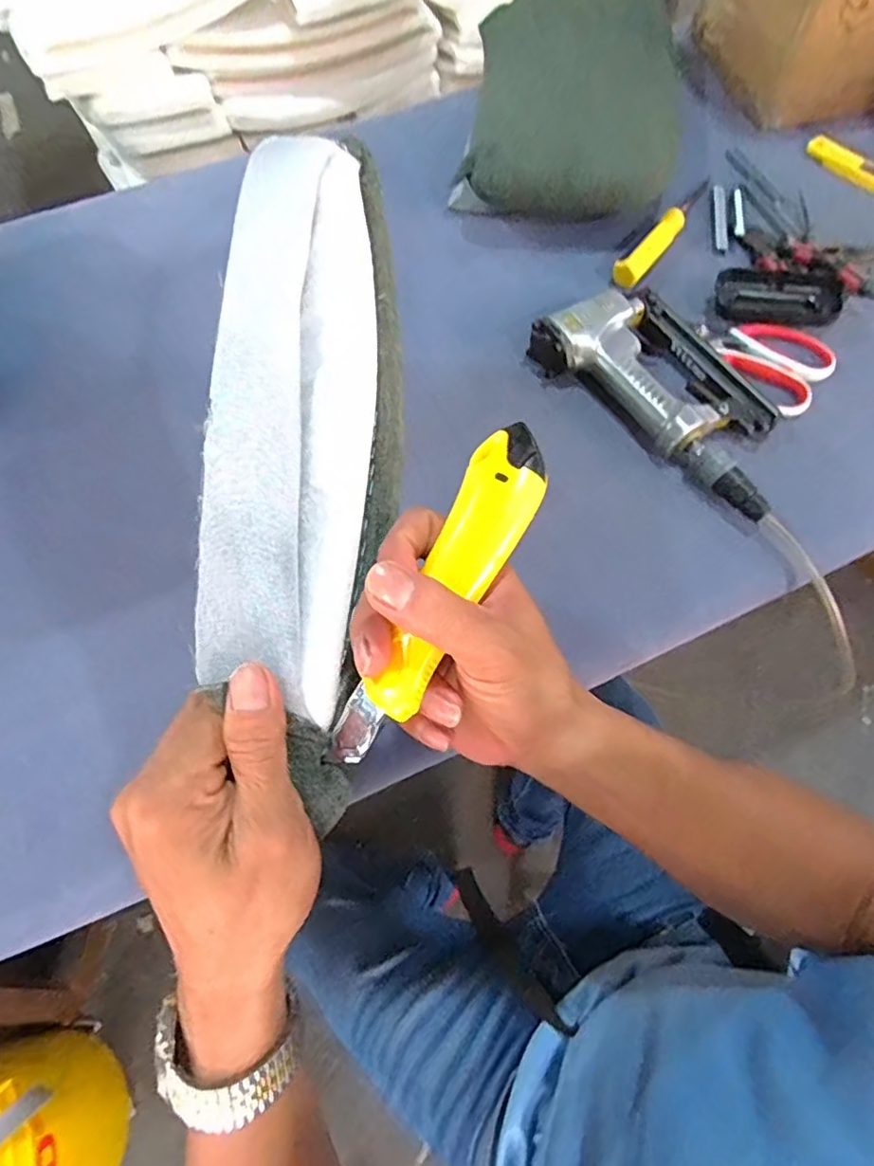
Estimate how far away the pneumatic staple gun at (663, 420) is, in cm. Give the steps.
Endpoints: (531, 331), (770, 508)
Actual size ~ 26.3 cm
Size in pixels = sqrt((770 - 531)**2 + (508 - 331)**2) = 297 px
Focal length ~ 600 px
Distance = focal length * actual size / size in pixels = 600 * 26.3 / 297 = 53.1 cm
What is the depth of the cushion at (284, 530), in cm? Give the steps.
Endpoints: (363, 145), (319, 837)
Actual size ~ 35.0 cm
Size in pixels = sqrt((363 - 319)**2 + (837 - 145)**2) = 693 px
Distance = focal length * actual size / size in pixels = 600 * 35.0 / 693 = 30.3 cm
